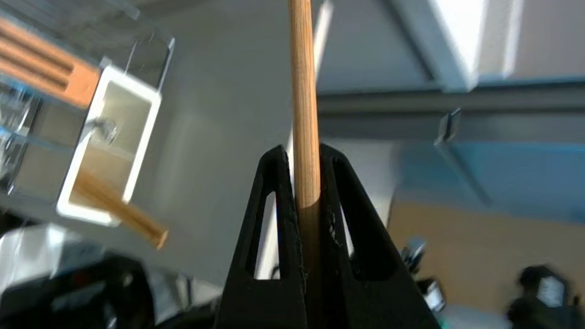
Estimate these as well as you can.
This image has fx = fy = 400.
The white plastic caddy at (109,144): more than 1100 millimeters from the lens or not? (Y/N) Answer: N
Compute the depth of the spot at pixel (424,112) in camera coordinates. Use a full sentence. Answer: The distance between the lens and the spot at pixel (424,112) is 693 millimeters.
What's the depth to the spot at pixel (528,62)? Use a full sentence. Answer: Measured from the camera, the spot at pixel (528,62) is 599 millimeters away.
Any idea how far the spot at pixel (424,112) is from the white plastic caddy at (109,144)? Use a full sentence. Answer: distance from the spot at pixel (424,112) to the white plastic caddy at (109,144) is roughly 501 millimeters
